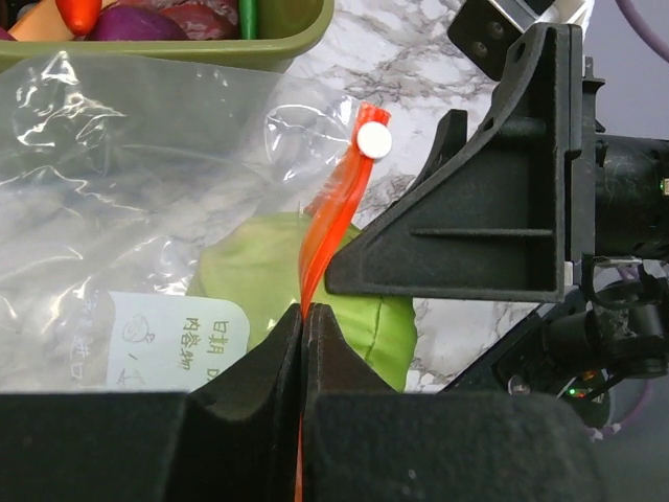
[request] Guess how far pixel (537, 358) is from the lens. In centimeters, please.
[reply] approximately 50.0cm
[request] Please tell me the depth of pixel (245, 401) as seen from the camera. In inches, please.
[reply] approximately 2.8in
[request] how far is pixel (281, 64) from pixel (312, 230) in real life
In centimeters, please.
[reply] approximately 19.4cm
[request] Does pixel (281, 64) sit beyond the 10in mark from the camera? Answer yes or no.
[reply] yes
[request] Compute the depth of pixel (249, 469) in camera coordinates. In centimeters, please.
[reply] approximately 5.3cm
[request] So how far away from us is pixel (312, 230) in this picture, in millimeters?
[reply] approximately 165mm
